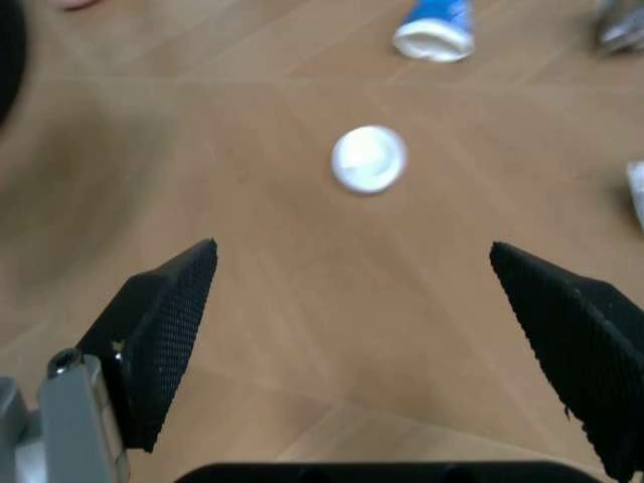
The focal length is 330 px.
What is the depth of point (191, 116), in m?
0.599
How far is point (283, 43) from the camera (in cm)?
65.6
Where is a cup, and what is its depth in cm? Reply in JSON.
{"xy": [435, 28], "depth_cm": 52.9}
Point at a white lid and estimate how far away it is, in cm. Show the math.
Location: (369, 157)
Opposite edges: (369, 126), (369, 193)
Size in the image = 193 - 126 = 67 px
Real size ≈ 9.0 cm
Depth = focal length * real size / size in the image = 330 * 9.0 / 67 = 44.3 cm
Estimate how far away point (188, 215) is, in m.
0.493
